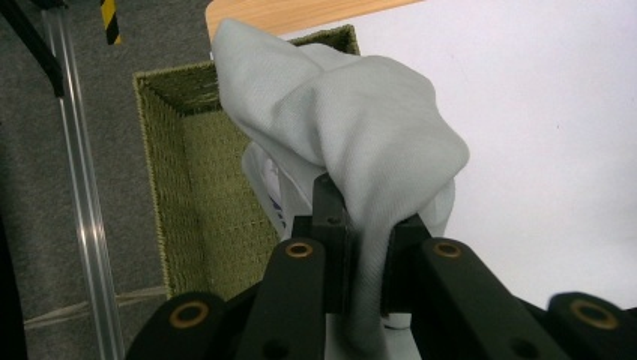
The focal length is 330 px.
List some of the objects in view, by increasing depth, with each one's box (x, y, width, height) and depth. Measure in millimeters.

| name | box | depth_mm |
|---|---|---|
| green woven basket | [134, 26, 225, 272] | 453 |
| metal rail | [42, 8, 83, 352] | 1121 |

